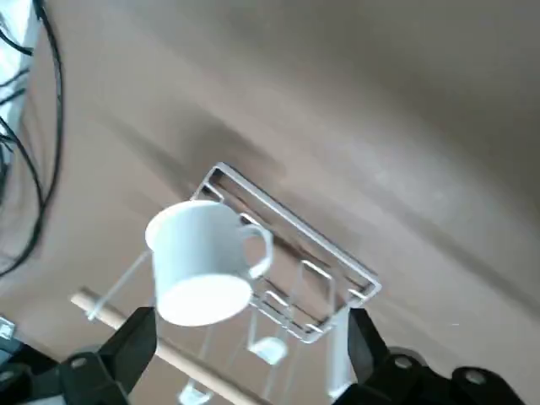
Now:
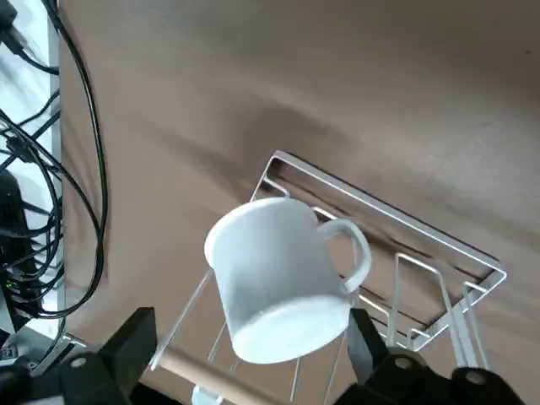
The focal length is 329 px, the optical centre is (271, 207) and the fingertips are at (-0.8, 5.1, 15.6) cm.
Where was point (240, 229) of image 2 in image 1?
[178, 220]
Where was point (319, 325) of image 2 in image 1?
[224, 296]
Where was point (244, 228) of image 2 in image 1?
[181, 219]
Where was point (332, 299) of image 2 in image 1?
[238, 279]
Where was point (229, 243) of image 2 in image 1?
[168, 229]
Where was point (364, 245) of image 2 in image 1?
[270, 246]
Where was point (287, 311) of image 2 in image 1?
[202, 281]
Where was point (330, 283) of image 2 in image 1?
[236, 267]
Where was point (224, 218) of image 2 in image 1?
[166, 210]
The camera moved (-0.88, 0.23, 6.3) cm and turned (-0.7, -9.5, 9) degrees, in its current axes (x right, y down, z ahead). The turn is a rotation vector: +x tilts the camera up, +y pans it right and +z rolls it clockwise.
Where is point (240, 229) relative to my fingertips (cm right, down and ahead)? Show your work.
In image 1: (178, 220)
Lens distortion: small
With the camera's turn undone = (178, 220) rotated by (0.7, 9.5, -9) degrees = (237, 225)
Shift in y = 225 - 229 = -4 px, too small to triangulate
Estimated depth: about 18.7 cm
Right of the camera = (x - centre x) * depth / focal length = (240 - 271) * 18.7 / 329 = -1.8 cm
Down from the camera = (y - centre y) * depth / focal length = (229 - 207) * 18.7 / 329 = 1.3 cm
From the fingertips = (right, down, depth) - fingertips = (-1.8, 1.3, 18.7) - (-0.8, 5.1, 15.6) = (-1.0, -3.8, 3.1) cm
Between the fingers? no
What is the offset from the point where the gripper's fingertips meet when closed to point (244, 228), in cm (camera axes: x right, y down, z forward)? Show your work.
In image 1: (181, 219)
Lens distortion: small
With the camera's turn undone = (181, 219) rotated by (0.7, 9.5, -9) degrees = (240, 224)
Shift in x = 240 - 244 = -4 px, too small to triangulate
Estimated depth: about 18.6 cm
Right of the camera = (x - centre x) * depth / focal length = (244 - 271) * 18.6 / 329 = -1.5 cm
Down from the camera = (y - centre y) * depth / focal length = (228 - 207) * 18.6 / 329 = 1.2 cm
From the fingertips = (right, down, depth) - fingertips = (-1.5, 1.2, 18.6) - (-0.8, 5.1, 15.6) = (-0.7, -3.9, 3.0) cm
Between the fingers? no
